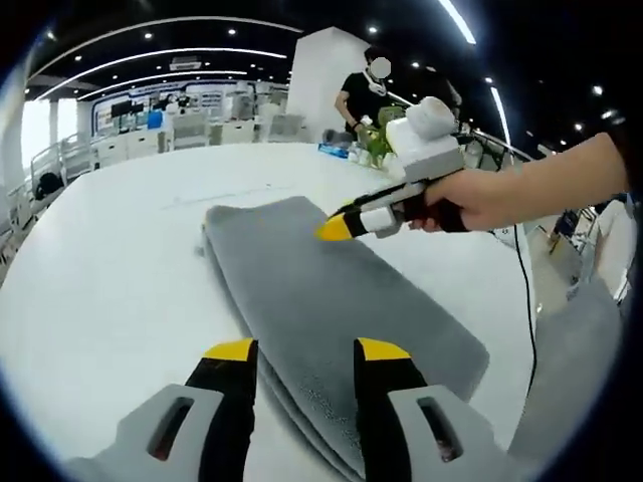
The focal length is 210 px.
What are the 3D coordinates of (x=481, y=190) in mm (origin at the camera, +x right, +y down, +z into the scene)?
(149, -48, 142)

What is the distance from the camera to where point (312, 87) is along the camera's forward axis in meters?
2.766

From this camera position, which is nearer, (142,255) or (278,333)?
(278,333)

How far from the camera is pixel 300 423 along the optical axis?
0.342 feet

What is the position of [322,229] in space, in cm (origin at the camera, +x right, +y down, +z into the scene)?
(0.9, -1.8, 25.9)

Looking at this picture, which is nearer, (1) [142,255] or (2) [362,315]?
(2) [362,315]

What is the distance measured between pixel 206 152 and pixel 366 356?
33.79 inches

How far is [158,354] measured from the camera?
0.123 metres

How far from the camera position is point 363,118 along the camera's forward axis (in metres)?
1.266

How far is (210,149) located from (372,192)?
2.487 feet

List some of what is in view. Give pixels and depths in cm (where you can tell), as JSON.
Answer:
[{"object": "person", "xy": [367, 96], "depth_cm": 131.1}, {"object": "grey towel", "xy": [322, 291], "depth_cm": 20.1}, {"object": "white table", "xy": [110, 270]}, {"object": "green plant", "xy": [373, 146], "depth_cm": 67.9}, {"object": "black cable", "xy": [527, 285]}]

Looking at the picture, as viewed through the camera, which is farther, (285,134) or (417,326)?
(285,134)

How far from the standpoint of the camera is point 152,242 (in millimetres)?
234

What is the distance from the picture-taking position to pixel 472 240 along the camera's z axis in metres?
0.413

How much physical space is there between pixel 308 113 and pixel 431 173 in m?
3.426

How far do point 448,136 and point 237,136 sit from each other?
2.669 meters

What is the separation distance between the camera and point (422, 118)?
14.9cm

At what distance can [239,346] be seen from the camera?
9.3cm
